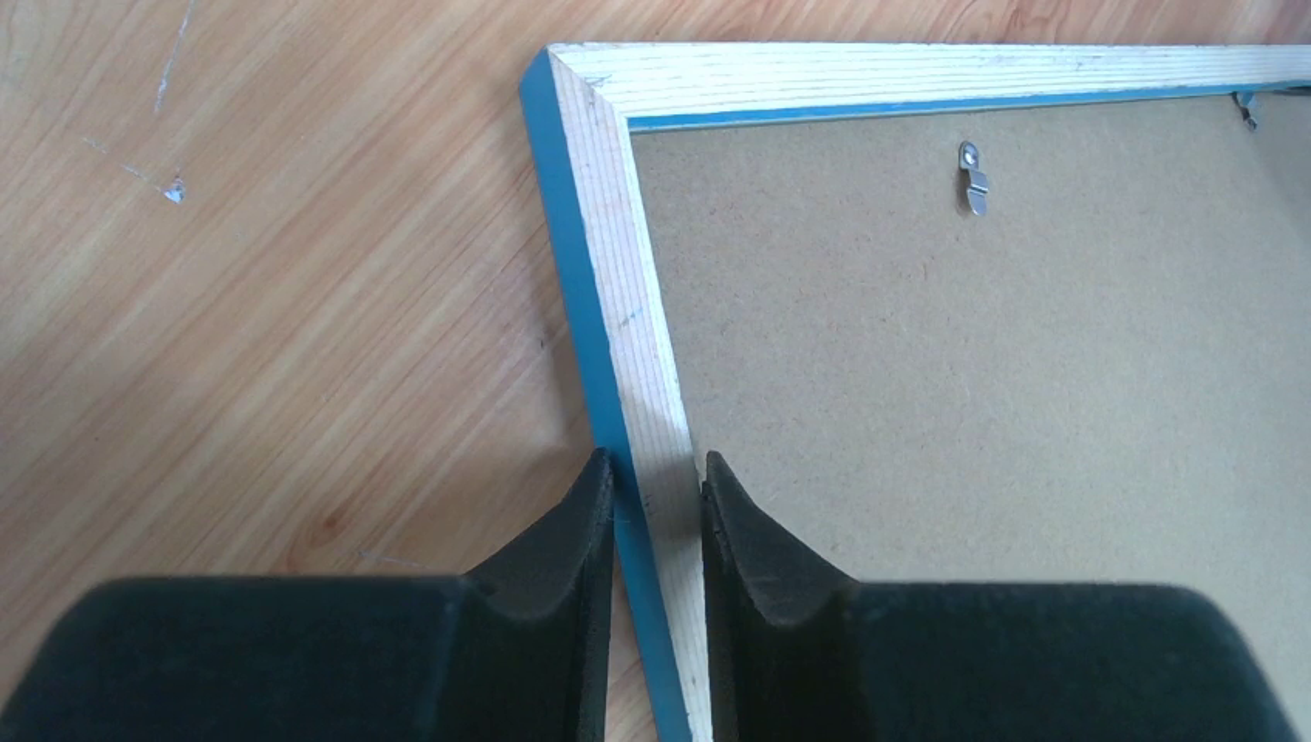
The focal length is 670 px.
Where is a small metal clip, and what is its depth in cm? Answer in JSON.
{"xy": [976, 181], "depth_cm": 20.2}
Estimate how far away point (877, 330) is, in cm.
18.3
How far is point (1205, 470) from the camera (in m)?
0.258
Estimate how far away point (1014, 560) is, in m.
0.206
